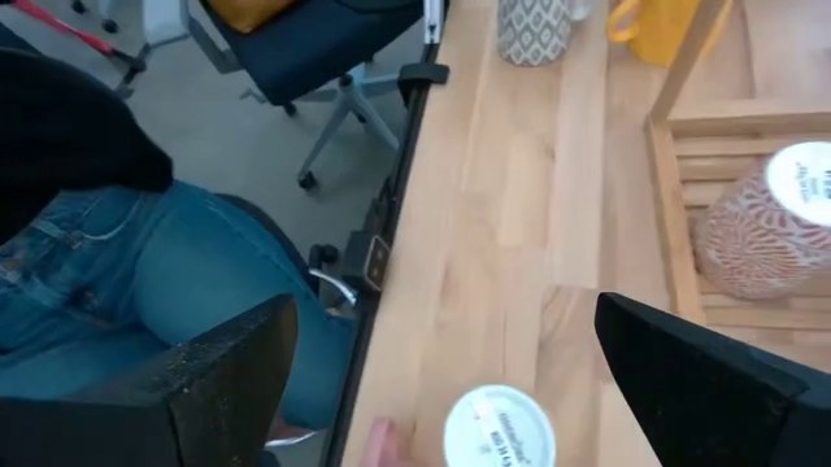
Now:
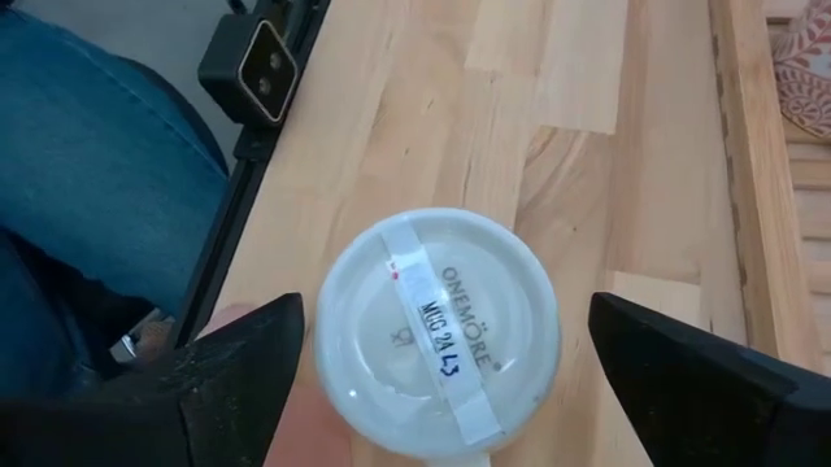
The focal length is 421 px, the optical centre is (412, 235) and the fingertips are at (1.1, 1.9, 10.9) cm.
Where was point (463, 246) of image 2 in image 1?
[510, 406]
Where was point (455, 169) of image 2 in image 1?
[496, 317]
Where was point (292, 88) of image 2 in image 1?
[386, 262]
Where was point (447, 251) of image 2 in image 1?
[502, 407]
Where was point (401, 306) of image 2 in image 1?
[483, 433]
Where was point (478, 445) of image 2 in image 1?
out of view
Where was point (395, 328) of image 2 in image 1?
[481, 444]
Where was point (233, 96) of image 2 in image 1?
[359, 282]
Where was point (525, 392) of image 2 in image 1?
out of view
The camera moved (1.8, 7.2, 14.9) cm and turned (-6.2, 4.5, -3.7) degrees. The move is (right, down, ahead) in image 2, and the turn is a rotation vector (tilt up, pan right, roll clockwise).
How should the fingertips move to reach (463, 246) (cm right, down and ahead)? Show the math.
Match in image 1: (510, 406)
Lens distortion: small
With the camera's turn undone = (510, 406) rotated by (6.2, -4.5, 3.7) degrees = (464, 358)
Disparity in y = 358 - 246 = 112 px
Pixels from centre = 358 - 235 = 123 px
Depth = (focal length · move down - pixels from centre · move ahead) / disparity = (421 · 7.2 - 123 · 14.9) / 112 = (3031.2 - 1832.7) / 112 = 1198.5 / 112 = 10.7 cm
Right of the camera = (x - centre x) · depth / focal length = (463 - 412) · 10.7 / 421 = 1.3 cm
Down from the camera = (y - centre y) · depth / focal length = (246 - 235) · 10.7 / 421 = 0.3 cm
Offset = (right, down, depth) - fingertips = (1.3, 0.3, 10.7) - (1.1, 1.9, 10.9) = (0.2, -1.6, -0.2) cm
Would closing now pinch that exact spot? maybe
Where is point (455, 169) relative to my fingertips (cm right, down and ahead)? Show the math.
Match in image 1: (496, 317)
Lens distortion: small
With the camera's turn undone = (496, 317) rotated by (6.2, -4.5, 3.7) degrees = (457, 274)
Disparity in y = 274 - 169 = 105 px
Pixels from centre = 274 - 235 = 39 px
Depth = (focal length · move down - pixels from centre · move ahead) / disparity = (421 · 7.2 - 39 · 14.9) / 105 = (3031.2 - 581.1) / 105 = 2450.1 / 105 = 23.3 cm
Right of the camera = (x - centre x) · depth / focal length = (455 - 412) · 23.3 / 421 = 2.4 cm
Down from the camera = (y - centre y) · depth / focal length = (169 - 235) · 23.3 / 421 = -3.7 cm
Offset = (right, down, depth) - fingertips = (2.4, -3.7, 23.3) - (1.1, 1.9, 10.9) = (1.3, -5.6, 12.4) cm
Would closing now pinch that exact spot? no
